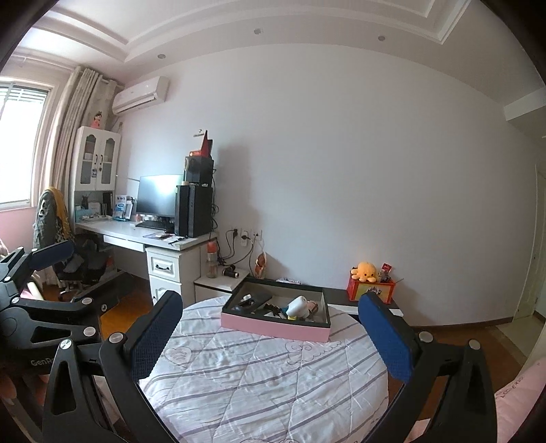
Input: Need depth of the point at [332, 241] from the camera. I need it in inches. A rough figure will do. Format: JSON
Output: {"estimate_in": 60}
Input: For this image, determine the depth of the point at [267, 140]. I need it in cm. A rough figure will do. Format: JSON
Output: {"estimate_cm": 155}
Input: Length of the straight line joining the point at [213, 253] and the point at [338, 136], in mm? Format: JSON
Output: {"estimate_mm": 1280}
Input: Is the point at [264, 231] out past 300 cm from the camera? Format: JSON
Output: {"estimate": false}
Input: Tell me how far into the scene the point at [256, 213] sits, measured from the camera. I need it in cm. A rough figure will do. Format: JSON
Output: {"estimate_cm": 163}
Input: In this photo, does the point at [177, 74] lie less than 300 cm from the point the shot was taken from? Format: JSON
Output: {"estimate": true}
